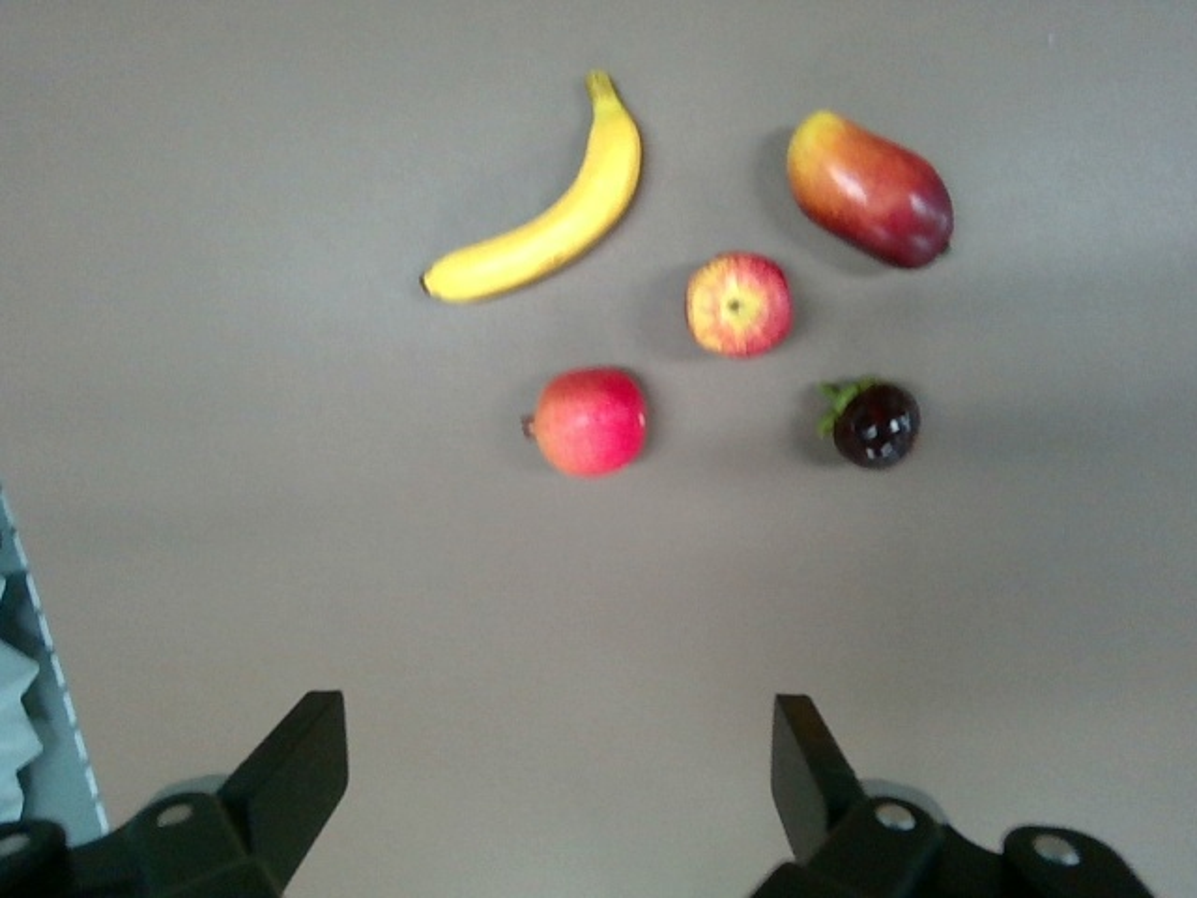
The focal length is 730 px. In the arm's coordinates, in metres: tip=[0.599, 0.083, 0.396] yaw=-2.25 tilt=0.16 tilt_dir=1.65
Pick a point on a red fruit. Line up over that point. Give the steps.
Red fruit: pixel (588, 425)
Going straight down, the gripper lands at: (653, 434)
Error right in the picture ≈ -0.041 m
Error up in the picture ≈ 0.017 m
Picture right, in the arm's axes = (cos(yaw), sin(yaw)) = (cos(-2.25), sin(-2.25)) = (-0.628, -0.778)
Picture up, in the arm's axes = (-sin(yaw), cos(yaw)) = (0.778, -0.628)
Move = error right · picture right + error up · picture up = -0.041 · (-0.628, -0.778) + 0.017 · (0.778, -0.628) = (0.039, 0.021) m
Goal = tip + move = (0.599, 0.083) + (0.039, 0.021) = (0.638, 0.104) m
Length of the move = √(0.039² + 0.021²) = 0.044 m
Lined up to begin with (within 0.02 m)? 0.044 ≥ 0.02, so no
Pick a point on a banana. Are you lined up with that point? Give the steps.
Banana: pixel (483, 270)
Going straight down, the gripper lands at: (653, 434)
Error right in the picture ≈ -0.116 m
Error up in the picture ≈ 0.121 m
Picture right, in the arm's axes = (cos(yaw), sin(yaw)) = (cos(-2.25), sin(-2.25)) = (-0.628, -0.778)
Picture up, in the arm's axes = (-sin(yaw), cos(yaw)) = (0.778, -0.628)
Move = error right · picture right + error up · picture up = -0.116 · (-0.628, -0.778) + 0.121 · (0.778, -0.628) = (0.167, 0.014) m
Goal = tip + move = (0.599, 0.083) + (0.167, 0.014) = (0.766, 0.097) m
Length of the move = √(0.167² + 0.014²) = 0.168 m
Lined up (within 0.02 m)? 0.168 ≥ 0.02, so no
